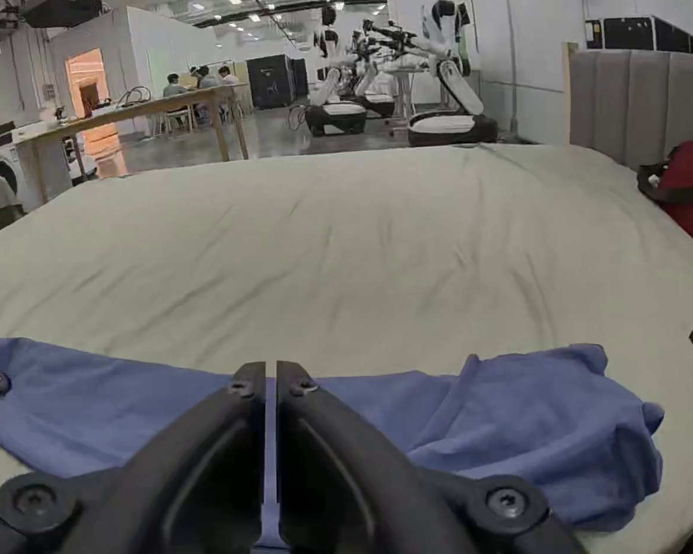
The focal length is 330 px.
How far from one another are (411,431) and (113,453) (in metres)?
0.229

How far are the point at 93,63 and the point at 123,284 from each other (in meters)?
7.884

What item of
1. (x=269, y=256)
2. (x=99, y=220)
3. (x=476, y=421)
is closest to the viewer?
(x=476, y=421)

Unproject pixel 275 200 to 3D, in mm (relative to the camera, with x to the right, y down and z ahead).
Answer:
(-152, -165, 697)

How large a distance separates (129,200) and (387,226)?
2.408 ft

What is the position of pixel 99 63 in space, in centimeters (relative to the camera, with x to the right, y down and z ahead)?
(-506.6, -446.0, 462.6)

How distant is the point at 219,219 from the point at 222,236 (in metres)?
0.087

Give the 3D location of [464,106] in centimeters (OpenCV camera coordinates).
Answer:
(97.1, -125.5, 228.5)

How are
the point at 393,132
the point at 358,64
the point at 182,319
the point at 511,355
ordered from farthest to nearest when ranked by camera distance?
the point at 358,64, the point at 393,132, the point at 182,319, the point at 511,355

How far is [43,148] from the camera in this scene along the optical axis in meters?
1.689

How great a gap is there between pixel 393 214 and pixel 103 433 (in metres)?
0.537

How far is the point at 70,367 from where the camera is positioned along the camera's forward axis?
0.851ft

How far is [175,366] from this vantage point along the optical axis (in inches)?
11.54

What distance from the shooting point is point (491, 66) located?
2.964 metres

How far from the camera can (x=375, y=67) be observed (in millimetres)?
4154

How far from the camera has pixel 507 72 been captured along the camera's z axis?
2.742 metres

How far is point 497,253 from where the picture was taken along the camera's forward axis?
464 mm

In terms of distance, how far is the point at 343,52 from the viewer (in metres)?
3.128

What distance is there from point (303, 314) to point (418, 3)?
19.833 ft

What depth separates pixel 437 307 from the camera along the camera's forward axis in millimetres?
376

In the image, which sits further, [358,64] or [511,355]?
[358,64]

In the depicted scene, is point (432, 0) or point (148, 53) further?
point (148, 53)

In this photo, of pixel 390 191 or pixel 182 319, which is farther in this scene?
pixel 390 191
